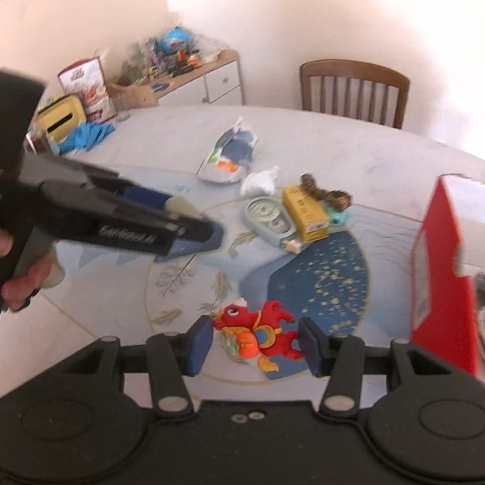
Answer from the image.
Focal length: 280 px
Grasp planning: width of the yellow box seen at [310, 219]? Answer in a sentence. The real width of the yellow box seen at [310, 219] is roughly 3.7 centimeters.
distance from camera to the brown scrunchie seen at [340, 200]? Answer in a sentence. The brown scrunchie seen at [340, 200] appears at a camera distance of 31.2 centimeters.
